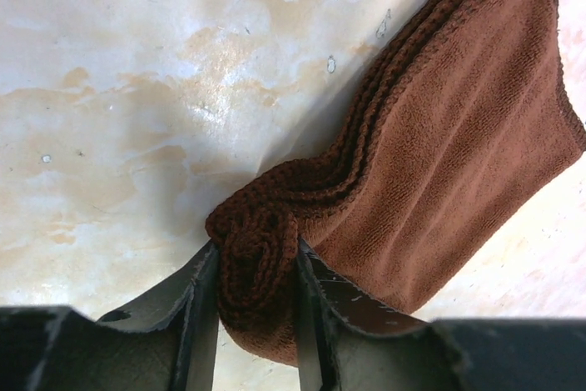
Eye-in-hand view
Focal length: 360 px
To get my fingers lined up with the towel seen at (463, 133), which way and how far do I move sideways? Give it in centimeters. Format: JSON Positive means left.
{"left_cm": -9.5}
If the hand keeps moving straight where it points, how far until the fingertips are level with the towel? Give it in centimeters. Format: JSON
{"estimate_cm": 4.7}
